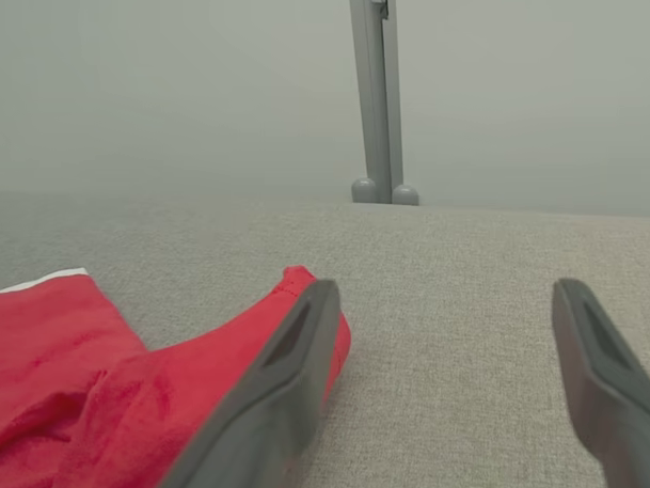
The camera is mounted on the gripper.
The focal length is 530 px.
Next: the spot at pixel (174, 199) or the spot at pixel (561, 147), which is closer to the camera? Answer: spot at pixel (174, 199)
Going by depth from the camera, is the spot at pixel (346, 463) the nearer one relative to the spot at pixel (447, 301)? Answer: Yes
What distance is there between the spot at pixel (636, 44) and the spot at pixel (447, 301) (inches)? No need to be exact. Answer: 19
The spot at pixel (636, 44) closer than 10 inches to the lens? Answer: No
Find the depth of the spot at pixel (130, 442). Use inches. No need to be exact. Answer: 8
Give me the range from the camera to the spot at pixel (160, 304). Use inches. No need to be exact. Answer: 14
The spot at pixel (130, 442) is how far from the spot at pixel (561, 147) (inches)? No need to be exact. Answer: 25
